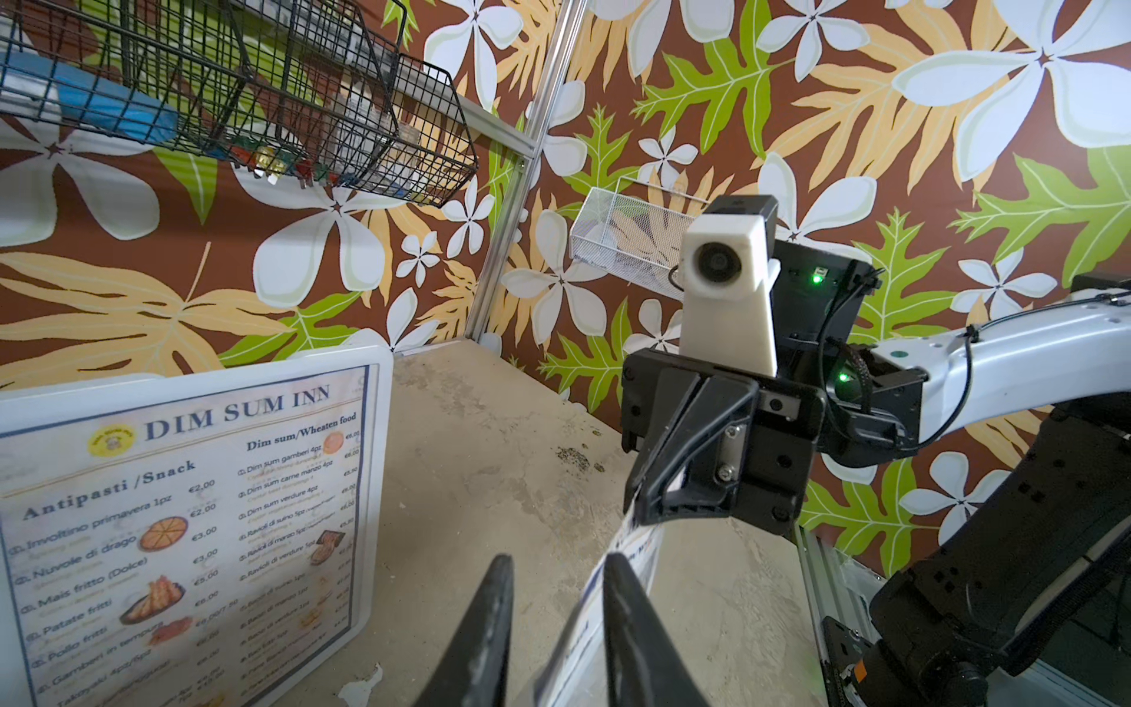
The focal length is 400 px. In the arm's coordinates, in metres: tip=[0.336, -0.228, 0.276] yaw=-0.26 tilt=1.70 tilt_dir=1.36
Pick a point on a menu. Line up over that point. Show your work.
Menu: pixel (178, 514)
Spot straight below the gripper: below the image
Gap right in the image ≈ -0.149 m
Gap up in the image ≈ 0.075 m
Image right, in the arm's axes = (cos(yaw), sin(yaw)) = (cos(-0.26), sin(-0.26)) = (0.966, -0.257)
Image up, in the arm's axes = (-sin(yaw), cos(yaw)) = (0.257, 0.966)
Move = gap right × image right + gap up × image up = -0.149 × (0.966, -0.257) + 0.075 × (0.257, 0.966) = (-0.125, 0.111) m
New position = tip + move = (0.336, -0.228) + (-0.125, 0.111) = (0.211, -0.117) m
Distance to move = √((-0.125)² + 0.111²) = 0.167 m
Lined up already (within 0.02 m)? 0.167 ≥ 0.02, so no
